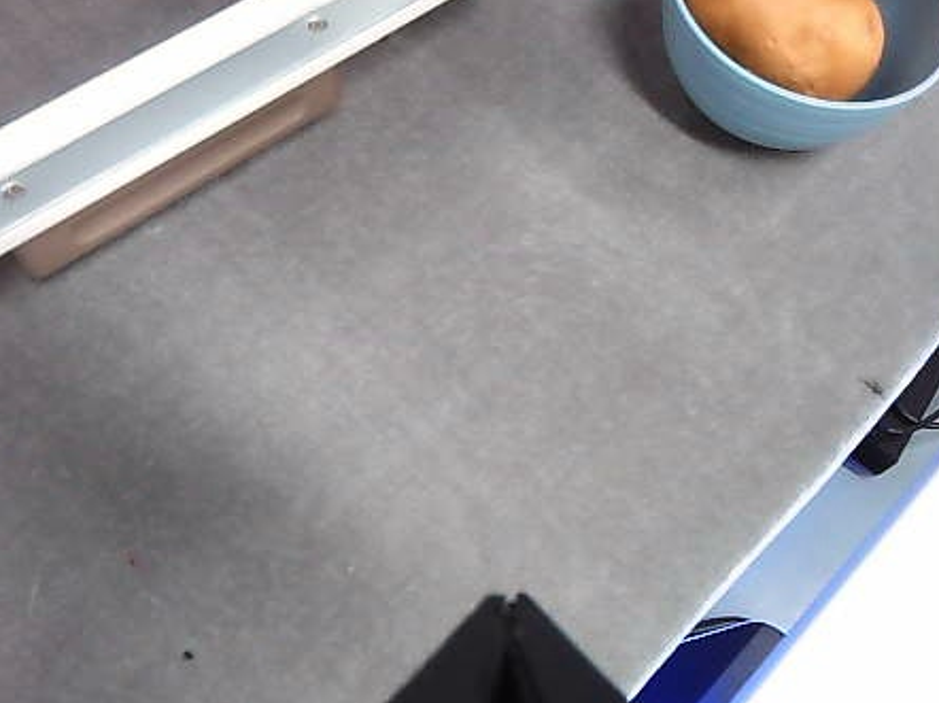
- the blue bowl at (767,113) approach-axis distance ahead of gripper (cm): 29.3
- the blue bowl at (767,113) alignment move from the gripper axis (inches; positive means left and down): (-4.0, -2.2)
